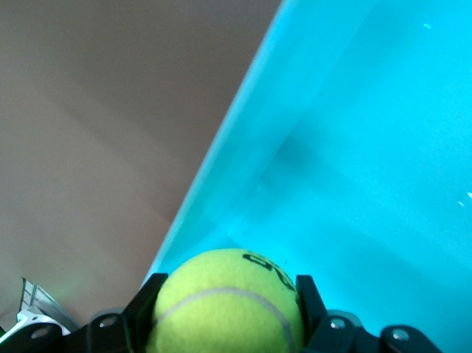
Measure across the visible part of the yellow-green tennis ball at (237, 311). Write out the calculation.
Physical size: about 5.8 cm
Endpoints: (154, 311), (299, 311)
Size in pixels = 299 - 154 = 145 px
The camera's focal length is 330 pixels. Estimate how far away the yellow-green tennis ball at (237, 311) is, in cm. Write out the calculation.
Depth = focal length * physical size / size in pixels = 330 * 5.8 / 145 = 13.2 cm
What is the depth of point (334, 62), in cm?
20.1
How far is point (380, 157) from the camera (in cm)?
21.5
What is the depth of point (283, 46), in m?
0.21
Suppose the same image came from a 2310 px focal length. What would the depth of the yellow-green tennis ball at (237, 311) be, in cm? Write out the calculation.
Depth = focal length * physical size / size in pixels = 2310 * 5.8 / 145 = 92.4 cm
